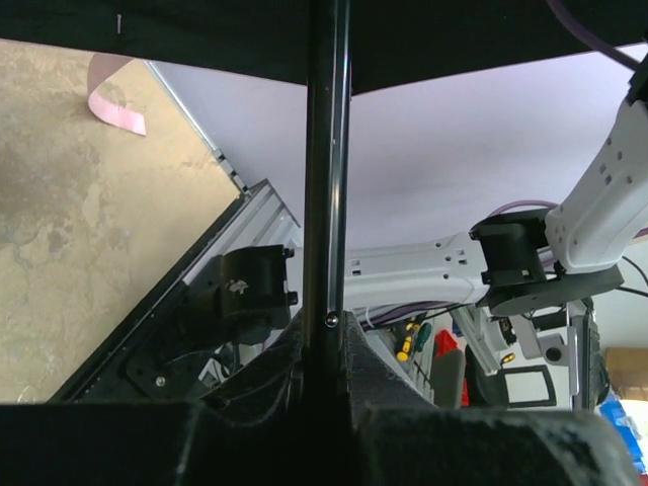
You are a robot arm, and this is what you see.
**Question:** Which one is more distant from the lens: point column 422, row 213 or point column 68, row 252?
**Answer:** Point column 422, row 213, I'd say.

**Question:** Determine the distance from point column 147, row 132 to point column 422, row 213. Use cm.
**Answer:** About 40.2 centimeters.

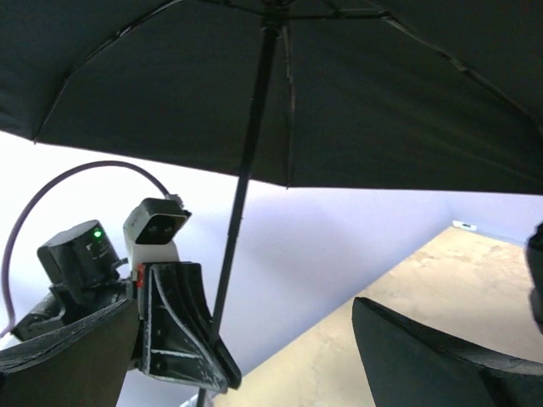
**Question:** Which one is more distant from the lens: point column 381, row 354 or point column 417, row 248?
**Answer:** Point column 417, row 248, I'd say.

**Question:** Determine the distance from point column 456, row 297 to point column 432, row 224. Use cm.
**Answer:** About 25.0 centimeters.

